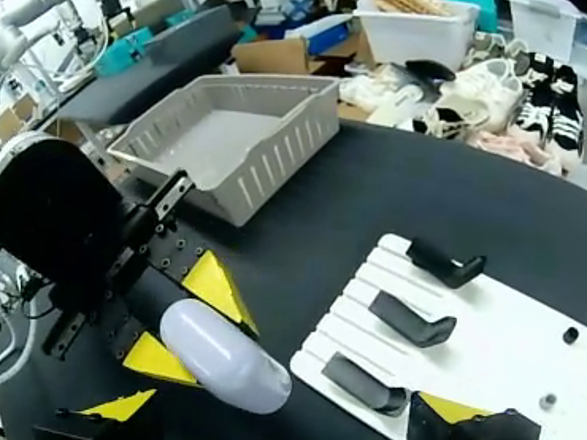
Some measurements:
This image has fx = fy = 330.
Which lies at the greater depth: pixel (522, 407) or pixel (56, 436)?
Pixel (522, 407)
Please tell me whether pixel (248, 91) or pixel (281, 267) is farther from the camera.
Pixel (248, 91)
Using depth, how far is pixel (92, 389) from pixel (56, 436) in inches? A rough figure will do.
13 inches
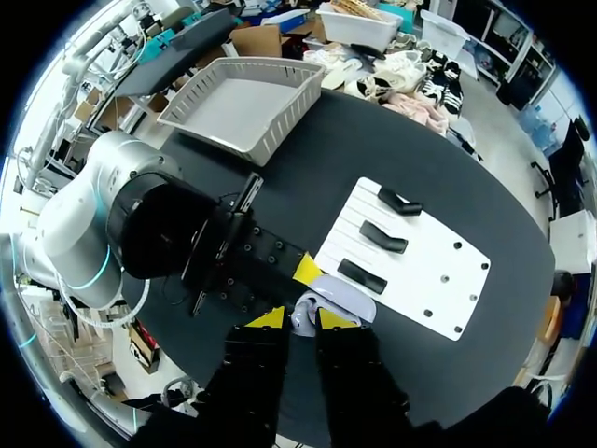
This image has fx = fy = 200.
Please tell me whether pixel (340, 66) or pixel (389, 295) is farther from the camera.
Pixel (340, 66)
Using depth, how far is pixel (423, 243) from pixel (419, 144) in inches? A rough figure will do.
8 inches
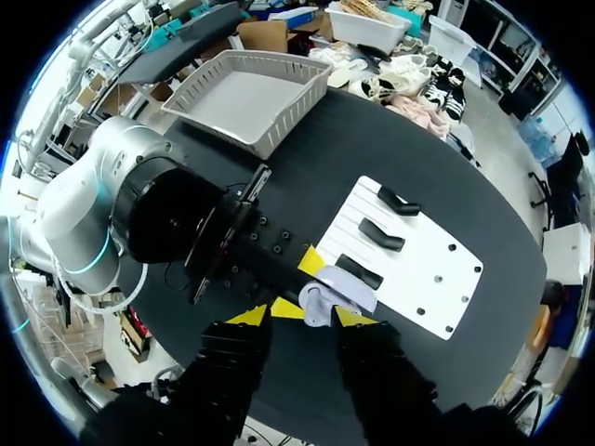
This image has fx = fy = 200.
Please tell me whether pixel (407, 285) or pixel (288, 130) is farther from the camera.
Pixel (288, 130)
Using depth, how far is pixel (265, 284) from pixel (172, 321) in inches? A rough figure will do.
13 inches
